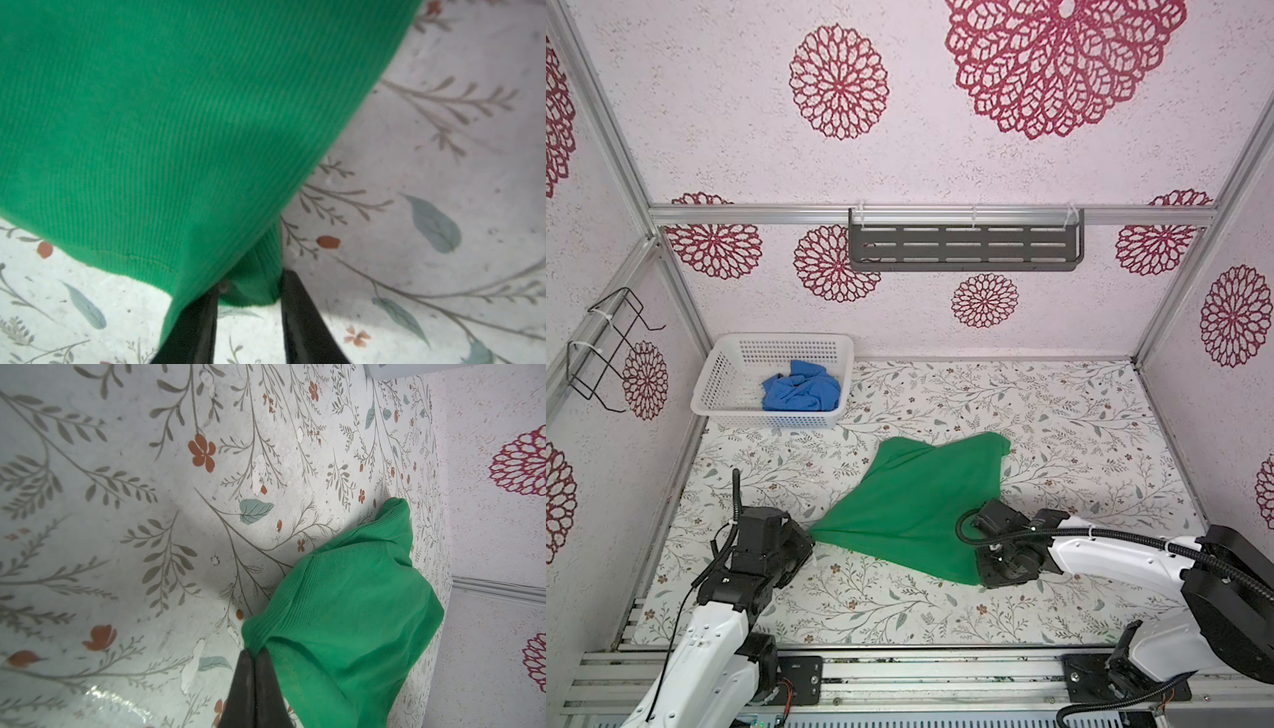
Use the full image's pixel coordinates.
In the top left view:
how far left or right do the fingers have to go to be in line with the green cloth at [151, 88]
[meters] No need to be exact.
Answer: left 0.03 m
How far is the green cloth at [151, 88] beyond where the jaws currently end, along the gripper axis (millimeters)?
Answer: 11 mm
